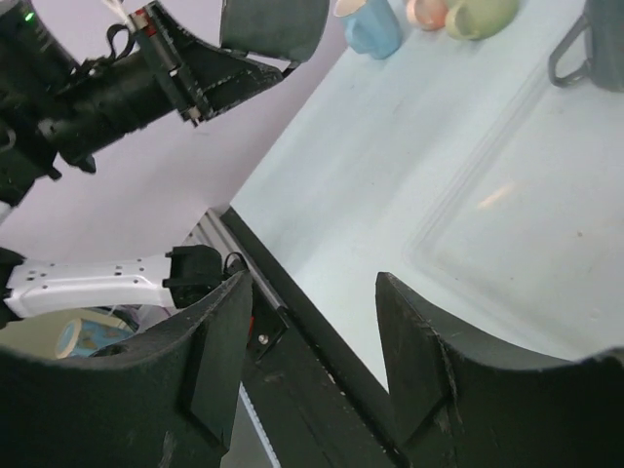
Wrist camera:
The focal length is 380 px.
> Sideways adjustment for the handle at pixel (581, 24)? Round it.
26 cm to the right
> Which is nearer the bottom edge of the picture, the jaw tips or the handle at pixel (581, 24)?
the jaw tips
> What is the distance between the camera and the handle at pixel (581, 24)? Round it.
37 cm
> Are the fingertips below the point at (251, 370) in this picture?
no
